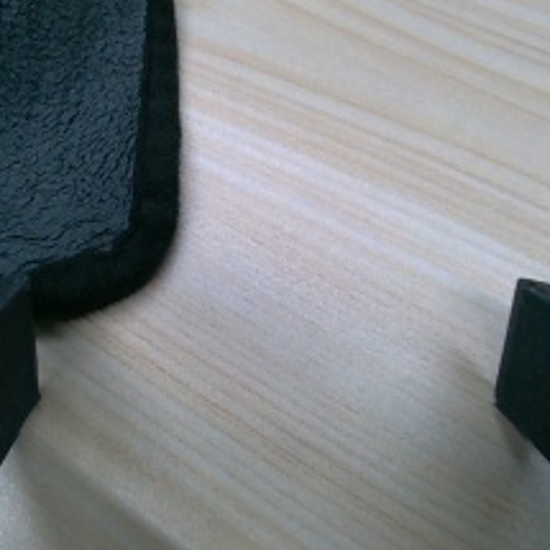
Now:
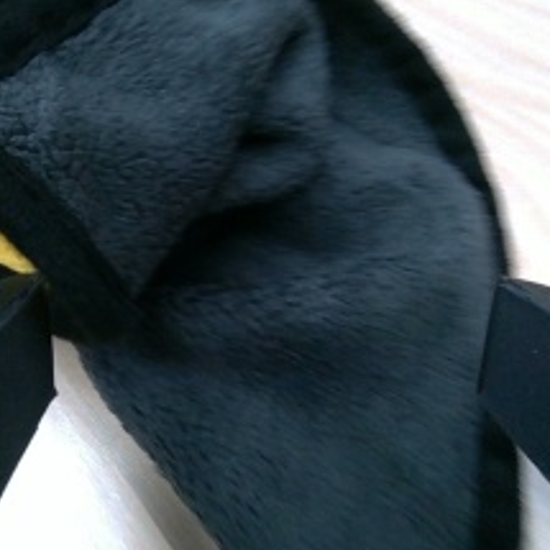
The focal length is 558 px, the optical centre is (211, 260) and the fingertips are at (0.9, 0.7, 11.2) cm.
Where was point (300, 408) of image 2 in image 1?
out of view
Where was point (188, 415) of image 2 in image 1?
out of view
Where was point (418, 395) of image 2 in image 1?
[80, 97]
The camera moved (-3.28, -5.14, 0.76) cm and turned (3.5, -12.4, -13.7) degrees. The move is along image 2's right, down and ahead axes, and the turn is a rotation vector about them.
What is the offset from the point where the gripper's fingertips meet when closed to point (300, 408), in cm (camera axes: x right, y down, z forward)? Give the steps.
Match in image 1: out of view, so can't triangulate
Estimated depth ≈ 10.3 cm
Right of the camera = (x - centre x) · depth / focal length = (300 - 211) · 10.3 / 558 = 1.6 cm
Down from the camera = (y - centre y) · depth / focal length = (408 - 260) · 10.3 / 558 = 2.7 cm
From the fingertips = (right, down, depth) - fingertips = (1.6, 2.7, 10.3) - (0.9, 0.7, 11.2) = (0.7, 2.0, -0.9) cm
Between the fingers? maybe
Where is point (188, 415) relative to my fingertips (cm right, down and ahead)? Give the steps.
Match in image 1: out of view, so can't triangulate
Estimated depth ≈ 9.9 cm
Right of the camera = (x - centre x) · depth / focal length = (188 - 211) · 9.9 / 558 = -0.4 cm
Down from the camera = (y - centre y) · depth / focal length = (415 - 260) · 9.9 / 558 = 2.8 cm
From the fingertips = (right, down, depth) - fingertips = (-0.4, 2.8, 9.9) - (0.9, 0.7, 11.2) = (-1.3, 2.1, -1.3) cm
Between the fingers? maybe
